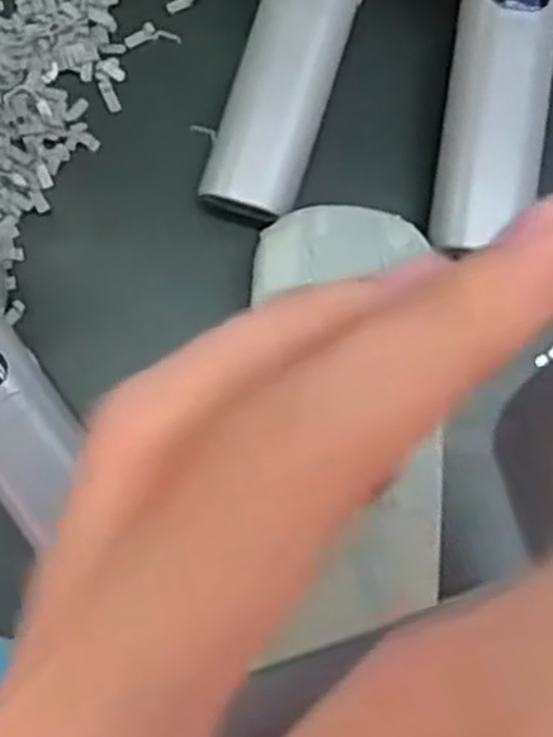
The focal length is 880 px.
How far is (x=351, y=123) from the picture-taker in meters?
0.352

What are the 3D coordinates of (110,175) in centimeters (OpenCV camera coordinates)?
(-6.3, -7.3, 32.3)

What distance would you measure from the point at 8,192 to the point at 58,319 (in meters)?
0.052

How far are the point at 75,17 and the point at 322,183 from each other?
11.8 centimetres

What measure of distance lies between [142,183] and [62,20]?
2.93 inches

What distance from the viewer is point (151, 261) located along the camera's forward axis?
1.054ft

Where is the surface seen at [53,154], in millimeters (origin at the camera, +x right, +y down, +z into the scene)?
(-84, -81, 319)

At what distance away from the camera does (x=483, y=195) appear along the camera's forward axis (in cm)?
30.7

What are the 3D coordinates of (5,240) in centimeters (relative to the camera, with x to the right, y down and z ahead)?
(-9.9, -4.7, 31.1)

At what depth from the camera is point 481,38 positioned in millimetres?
307

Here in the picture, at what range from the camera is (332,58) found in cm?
30.7

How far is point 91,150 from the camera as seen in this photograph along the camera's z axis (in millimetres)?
322

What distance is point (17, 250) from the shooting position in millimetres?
312

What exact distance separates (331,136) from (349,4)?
0.187 ft

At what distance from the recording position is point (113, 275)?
31.9 cm

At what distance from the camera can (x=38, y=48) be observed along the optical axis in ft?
1.060

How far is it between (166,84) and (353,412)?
0.847 feet

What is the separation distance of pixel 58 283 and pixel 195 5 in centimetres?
12.4
